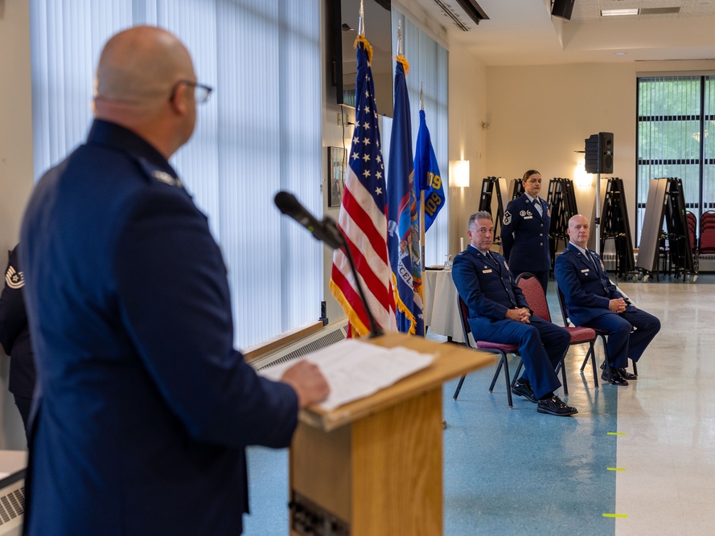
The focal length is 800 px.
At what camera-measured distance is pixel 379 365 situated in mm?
1496

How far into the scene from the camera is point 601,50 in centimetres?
1413

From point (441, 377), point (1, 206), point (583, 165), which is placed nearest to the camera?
point (441, 377)

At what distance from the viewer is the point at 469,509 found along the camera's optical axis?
12.4 ft

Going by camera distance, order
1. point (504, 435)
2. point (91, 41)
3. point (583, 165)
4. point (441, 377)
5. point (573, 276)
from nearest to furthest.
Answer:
point (441, 377) → point (91, 41) → point (504, 435) → point (573, 276) → point (583, 165)

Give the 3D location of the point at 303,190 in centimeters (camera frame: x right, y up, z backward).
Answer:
(-45, 64, -667)

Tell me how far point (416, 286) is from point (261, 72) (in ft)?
6.42

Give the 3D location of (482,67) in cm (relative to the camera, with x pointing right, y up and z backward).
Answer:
(238, 384, -1520)

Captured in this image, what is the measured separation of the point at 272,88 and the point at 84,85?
226cm

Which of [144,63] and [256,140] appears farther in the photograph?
[256,140]

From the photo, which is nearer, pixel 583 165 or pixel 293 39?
pixel 293 39

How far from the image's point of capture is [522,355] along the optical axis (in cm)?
550

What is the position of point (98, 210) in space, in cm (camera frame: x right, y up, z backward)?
(-39, 9, -122)

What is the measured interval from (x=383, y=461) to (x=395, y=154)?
3908 millimetres

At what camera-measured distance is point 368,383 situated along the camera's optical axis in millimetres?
1417

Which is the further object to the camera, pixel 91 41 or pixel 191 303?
pixel 91 41

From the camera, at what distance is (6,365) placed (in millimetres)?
3344

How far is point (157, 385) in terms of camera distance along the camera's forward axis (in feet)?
4.08

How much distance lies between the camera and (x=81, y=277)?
4.00 ft

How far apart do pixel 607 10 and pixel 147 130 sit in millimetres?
12954

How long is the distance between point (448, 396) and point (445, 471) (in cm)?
170

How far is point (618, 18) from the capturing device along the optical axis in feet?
45.2

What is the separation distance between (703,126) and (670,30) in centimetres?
263
